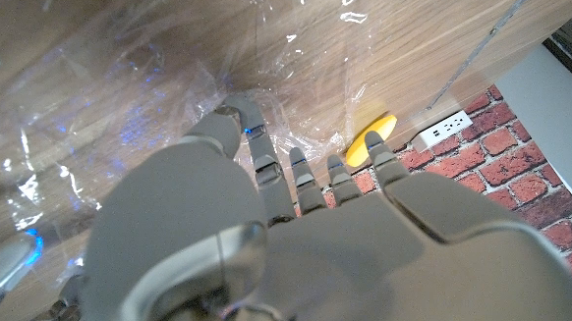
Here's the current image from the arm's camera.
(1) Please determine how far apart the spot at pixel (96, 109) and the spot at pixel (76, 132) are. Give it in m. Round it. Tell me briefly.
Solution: Straight line: 0.02 m.
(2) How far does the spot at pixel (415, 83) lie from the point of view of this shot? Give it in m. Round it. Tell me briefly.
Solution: The camera is 0.29 m from the spot at pixel (415, 83).
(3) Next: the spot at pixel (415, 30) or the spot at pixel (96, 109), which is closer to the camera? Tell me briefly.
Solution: The nearer one is the spot at pixel (96, 109).
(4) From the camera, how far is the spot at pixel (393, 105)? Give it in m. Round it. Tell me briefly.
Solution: About 0.33 m from the camera.
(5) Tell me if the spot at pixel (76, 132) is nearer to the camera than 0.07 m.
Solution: no
